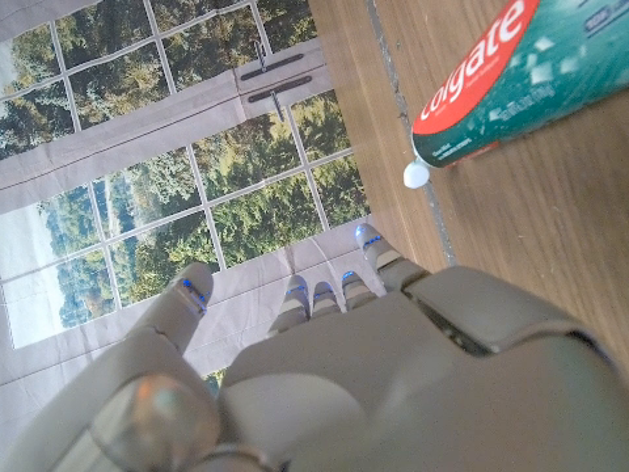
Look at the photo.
How far back from the lens is the spot at pixel x=530, y=121?
A) 6.7 cm B) 11.7 cm C) 36.0 cm D) 20.5 cm
B) 11.7 cm
Distance from camera to the spot at pixel x=57, y=205: does it exceed 130 cm?
A) No B) Yes
A) No
Guess how far the spot at pixel x=451, y=83 is from the lens.
A) 7.2 cm B) 10.2 cm C) 14.3 cm
C) 14.3 cm
Between the spot at pixel x=392, y=230 and the spot at pixel x=266, y=135, which is at greater depth?
A) the spot at pixel x=392, y=230 B) the spot at pixel x=266, y=135
B) the spot at pixel x=266, y=135
What's the z-distance of the spot at pixel x=212, y=160 from the camera?
A) 55.1 cm B) 28.4 cm
A) 55.1 cm
